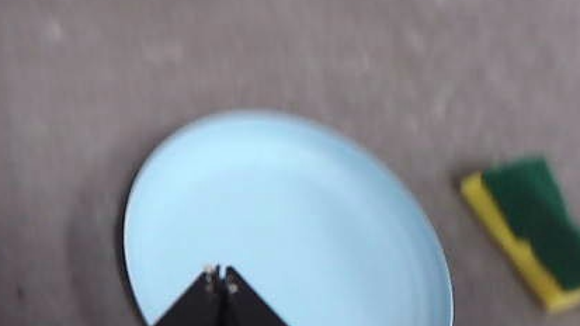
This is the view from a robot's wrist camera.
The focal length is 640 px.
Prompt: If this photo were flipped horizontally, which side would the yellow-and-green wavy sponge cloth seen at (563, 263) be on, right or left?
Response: left

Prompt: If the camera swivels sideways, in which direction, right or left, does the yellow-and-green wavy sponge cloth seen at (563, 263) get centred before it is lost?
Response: right

